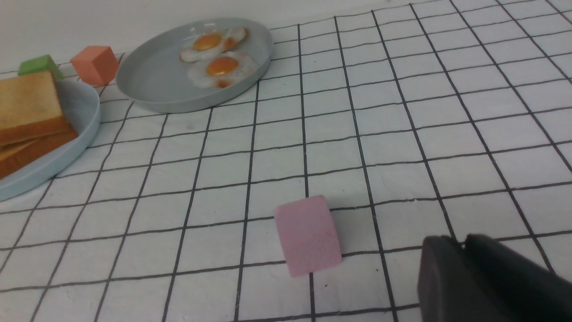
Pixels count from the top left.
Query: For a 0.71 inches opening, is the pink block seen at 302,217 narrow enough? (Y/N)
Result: N
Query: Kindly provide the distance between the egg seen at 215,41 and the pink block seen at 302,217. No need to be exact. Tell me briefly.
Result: Roughly 13 inches.
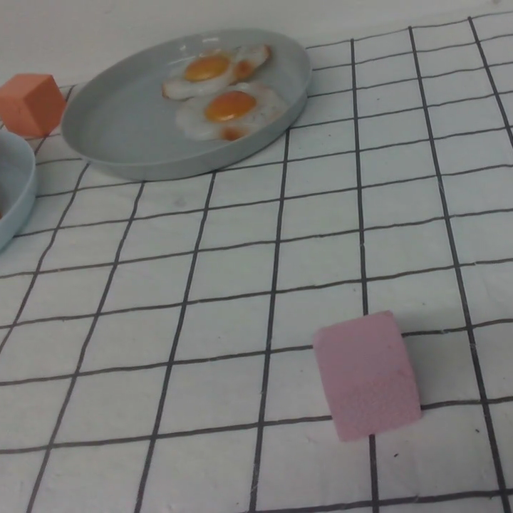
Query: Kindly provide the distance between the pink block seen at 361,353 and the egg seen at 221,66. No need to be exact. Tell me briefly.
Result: Roughly 13 inches.
